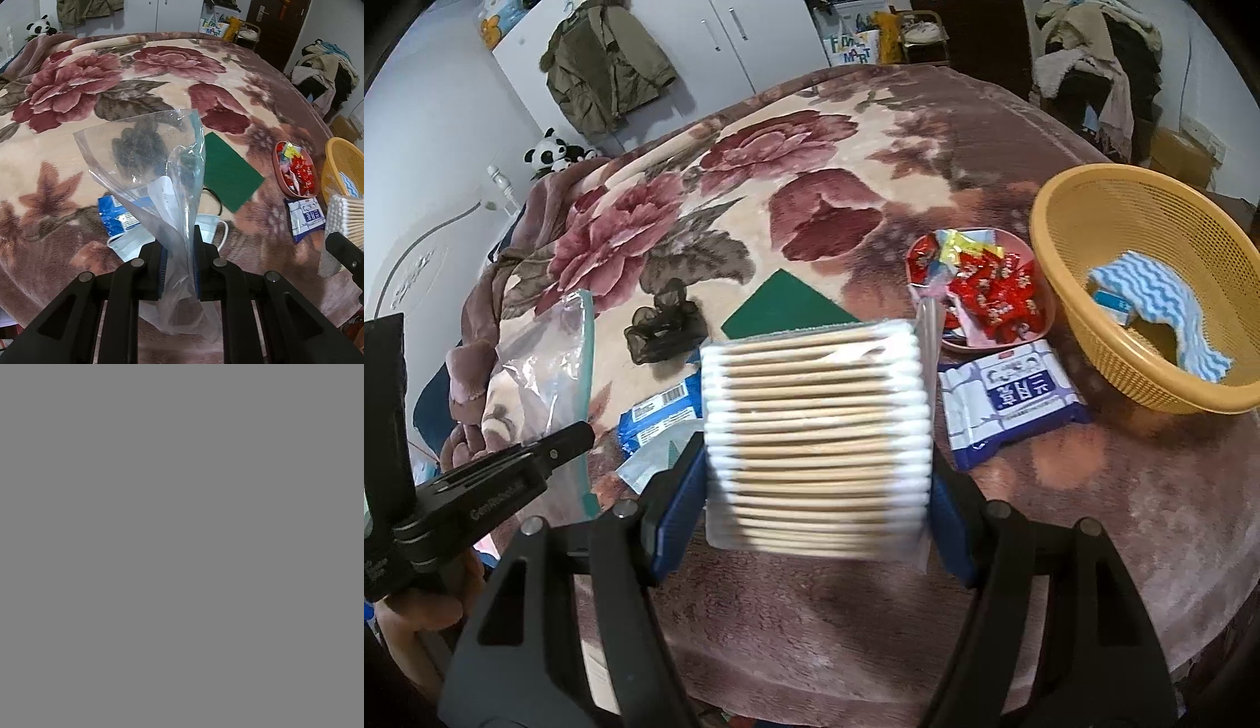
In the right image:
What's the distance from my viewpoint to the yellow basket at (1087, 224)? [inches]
Somewhere near 9.5 in.
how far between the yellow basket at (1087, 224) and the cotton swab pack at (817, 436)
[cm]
Around 35.0 cm, point to point.
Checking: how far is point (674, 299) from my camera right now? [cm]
About 38.6 cm.
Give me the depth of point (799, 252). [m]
Roughly 0.433 m from the viewpoint.
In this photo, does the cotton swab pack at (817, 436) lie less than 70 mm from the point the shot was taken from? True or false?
false
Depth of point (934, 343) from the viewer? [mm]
About 98 mm.
